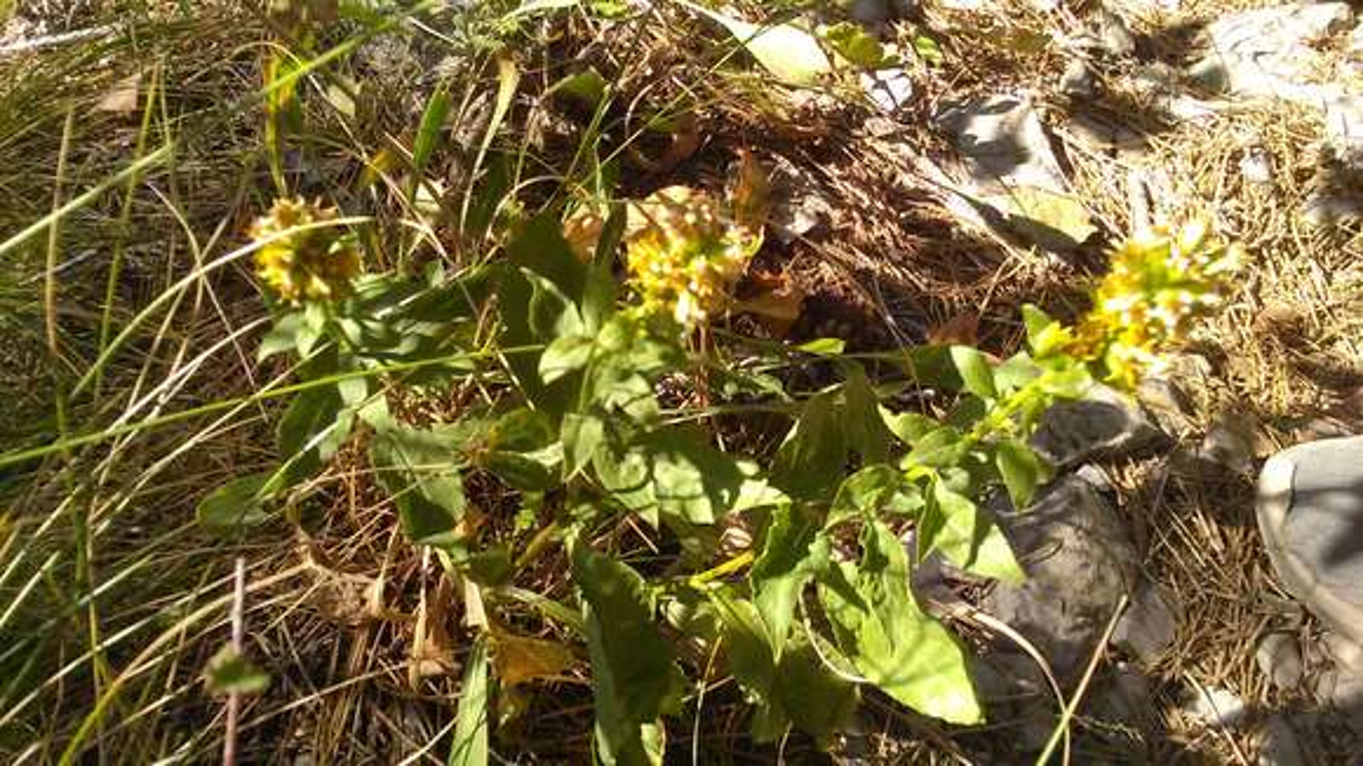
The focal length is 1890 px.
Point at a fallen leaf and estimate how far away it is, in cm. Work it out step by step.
Position in the image: (1046, 217)
Edge pixels: (995, 198), (1093, 233)
Span in pixels = sqrt((1093 - 995)**2 + (233 - 198)**2) = 104 px
Physical span ~ 6.6 cm
Distance from the camera = focal length * physical span / span in pixels = 1890 * 6.6 / 104 = 119.9 cm
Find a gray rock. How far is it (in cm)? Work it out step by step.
Position in the image: (1065, 572)
Edge pixels: (1056, 673), (1079, 480)
Span in pixels = sqrt((1079 - 1056)**2 + (673 - 480)**2) = 194 px
Physical span ~ 10.8 cm
Distance from the camera = focal length * physical span / span in pixels = 1890 * 10.8 / 194 = 105.2 cm
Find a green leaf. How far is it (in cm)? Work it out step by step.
Position in the image: (896, 633)
Edge pixels: (849, 562), (957, 722)
Span in pixels = sqrt((957 - 849)**2 + (722 - 562)**2) = 193 px
Physical span ~ 8.9 cm
Distance from the camera = focal length * physical span / span in pixels = 1890 * 8.9 / 193 = 87.2 cm
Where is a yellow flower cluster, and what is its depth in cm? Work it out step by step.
Position in the image: (1152, 299)
Edge pixels: (1086, 360), (1213, 238)
Span in pixels = sqrt((1213 - 1086)**2 + (360 - 238)**2) = 176 px
Physical span ~ 7.4 cm
Distance from the camera = focal length * physical span / span in pixels = 1890 * 7.4 / 176 = 79.5 cm
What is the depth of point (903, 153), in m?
1.226
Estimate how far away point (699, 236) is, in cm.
80.7
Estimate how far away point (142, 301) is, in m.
1.036
